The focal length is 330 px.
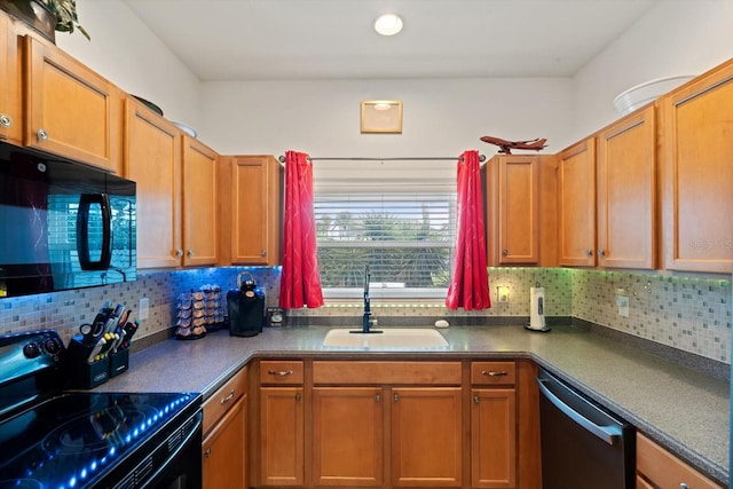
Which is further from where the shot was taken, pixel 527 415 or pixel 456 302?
pixel 456 302

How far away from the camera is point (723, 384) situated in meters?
1.38

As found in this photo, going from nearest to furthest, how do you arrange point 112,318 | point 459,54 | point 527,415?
1. point 112,318
2. point 527,415
3. point 459,54

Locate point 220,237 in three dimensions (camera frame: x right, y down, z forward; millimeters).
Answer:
(-958, -45, 2186)

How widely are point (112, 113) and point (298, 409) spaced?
1.67 meters

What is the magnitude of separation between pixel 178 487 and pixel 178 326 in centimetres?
110

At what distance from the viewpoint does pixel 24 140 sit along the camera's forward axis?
970mm

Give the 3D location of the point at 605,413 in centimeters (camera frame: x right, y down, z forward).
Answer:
(91, 65, 127)

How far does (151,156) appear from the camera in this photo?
1.53m

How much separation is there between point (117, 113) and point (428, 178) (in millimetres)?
1903

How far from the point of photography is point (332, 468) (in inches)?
73.6

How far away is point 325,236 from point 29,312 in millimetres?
1686

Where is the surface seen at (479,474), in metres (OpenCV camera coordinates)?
(0.63, 1.28, 1.85)

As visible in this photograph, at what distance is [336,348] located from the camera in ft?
6.30

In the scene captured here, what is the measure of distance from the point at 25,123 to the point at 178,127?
0.84 metres

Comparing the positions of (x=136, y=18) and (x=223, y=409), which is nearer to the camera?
(x=223, y=409)

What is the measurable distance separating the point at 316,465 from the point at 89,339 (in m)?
1.31

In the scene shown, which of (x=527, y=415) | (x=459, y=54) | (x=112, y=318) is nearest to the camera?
(x=112, y=318)

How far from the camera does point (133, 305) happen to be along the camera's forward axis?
183cm

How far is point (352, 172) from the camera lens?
2.55m

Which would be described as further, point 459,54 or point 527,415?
point 459,54

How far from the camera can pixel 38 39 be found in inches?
39.5

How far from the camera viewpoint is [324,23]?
6.31ft
